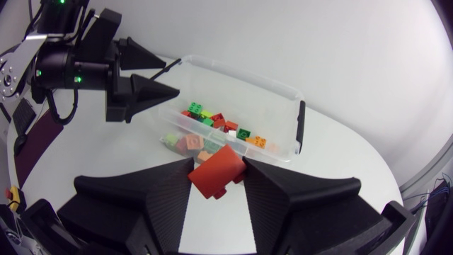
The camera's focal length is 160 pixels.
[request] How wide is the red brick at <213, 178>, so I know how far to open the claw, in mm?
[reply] 20 mm
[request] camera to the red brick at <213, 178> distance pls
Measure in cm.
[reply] 9.4 cm
